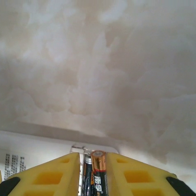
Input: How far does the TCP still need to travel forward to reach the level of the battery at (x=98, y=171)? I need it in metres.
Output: Approximately 0.010 metres
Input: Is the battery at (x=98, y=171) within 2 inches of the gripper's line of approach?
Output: Yes
